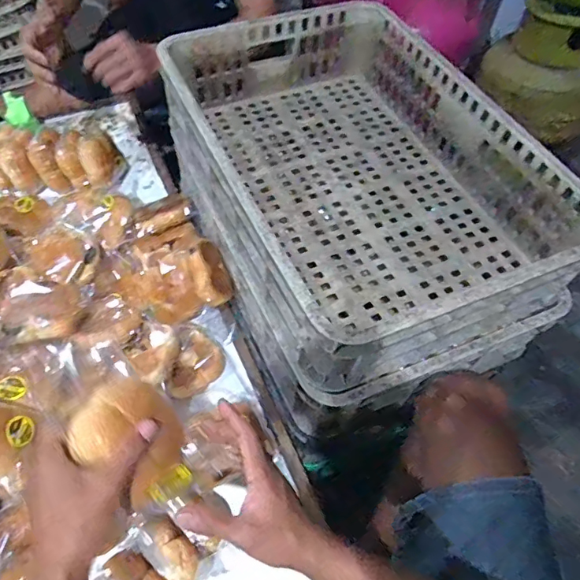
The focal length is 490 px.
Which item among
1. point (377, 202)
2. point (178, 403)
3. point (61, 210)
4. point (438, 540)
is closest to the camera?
point (438, 540)

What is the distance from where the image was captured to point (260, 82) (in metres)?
0.882

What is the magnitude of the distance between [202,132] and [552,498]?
3.033 ft

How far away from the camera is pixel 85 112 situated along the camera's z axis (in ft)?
3.580

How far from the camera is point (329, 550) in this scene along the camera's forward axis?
0.442 m

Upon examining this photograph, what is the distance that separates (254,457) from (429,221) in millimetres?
466

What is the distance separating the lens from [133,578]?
21.19 inches

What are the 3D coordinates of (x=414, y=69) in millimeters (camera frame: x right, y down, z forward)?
(200, -357, 829)

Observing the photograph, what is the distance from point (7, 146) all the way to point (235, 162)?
0.431 m

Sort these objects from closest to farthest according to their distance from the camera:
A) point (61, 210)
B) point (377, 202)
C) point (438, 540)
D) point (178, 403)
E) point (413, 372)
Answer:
point (438, 540), point (413, 372), point (178, 403), point (377, 202), point (61, 210)

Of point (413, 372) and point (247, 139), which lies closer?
point (413, 372)

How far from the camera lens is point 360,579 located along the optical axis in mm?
433

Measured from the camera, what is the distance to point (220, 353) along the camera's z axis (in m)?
0.769

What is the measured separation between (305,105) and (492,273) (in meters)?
0.452

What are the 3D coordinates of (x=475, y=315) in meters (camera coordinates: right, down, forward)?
(0.221, 0.031, 0.604)

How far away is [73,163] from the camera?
92.2cm

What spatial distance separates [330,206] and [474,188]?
0.705ft

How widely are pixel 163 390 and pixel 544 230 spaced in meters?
0.574

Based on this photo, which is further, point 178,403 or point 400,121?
point 400,121

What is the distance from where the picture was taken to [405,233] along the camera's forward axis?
0.756m

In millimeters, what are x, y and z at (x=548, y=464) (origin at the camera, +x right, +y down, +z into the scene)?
(500, 340, 978)

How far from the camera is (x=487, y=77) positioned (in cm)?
104.1

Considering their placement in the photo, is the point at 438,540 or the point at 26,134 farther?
the point at 26,134
